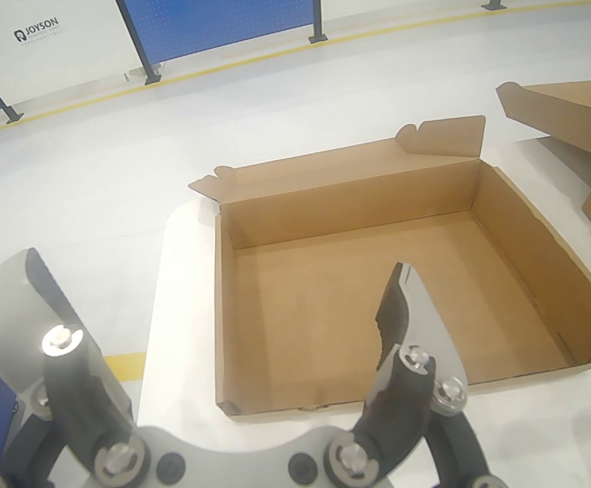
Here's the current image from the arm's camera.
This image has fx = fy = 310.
Prompt: Measured from the camera, is the surface at x=392, y=212 farther than the surface at x=44, y=204?
Response: No

Prompt: From the camera, how far is the surface at x=176, y=238? In meters, please. Tell me briefly.
Response: Depth: 0.43 meters.

Prompt: The surface at x=227, y=95 nearer to the lens than the surface at x=310, y=30?
Response: Yes

Prompt: What's the depth of the surface at x=32, y=134 in this frame? In meters, please. Tell me briefly.
Response: Roughly 2.32 meters from the viewpoint.

